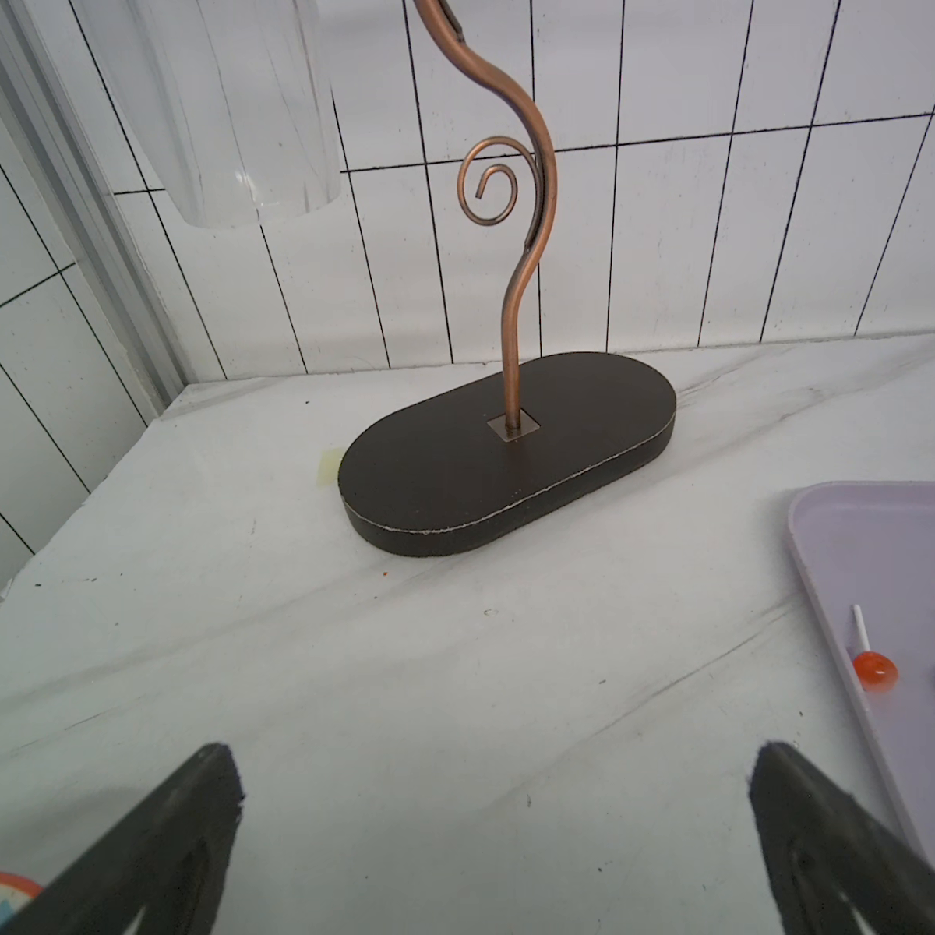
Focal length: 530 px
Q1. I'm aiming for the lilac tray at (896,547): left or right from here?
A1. The answer is right.

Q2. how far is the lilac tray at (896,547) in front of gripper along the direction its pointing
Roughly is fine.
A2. About 13cm, forward only.

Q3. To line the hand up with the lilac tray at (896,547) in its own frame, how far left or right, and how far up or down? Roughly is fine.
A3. Go 19cm to the right and 5cm down.

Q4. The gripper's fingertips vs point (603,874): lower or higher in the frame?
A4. In the frame, the gripper's fingertips appear higher than point (603,874).

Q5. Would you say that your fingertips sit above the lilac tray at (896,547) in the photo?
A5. No.

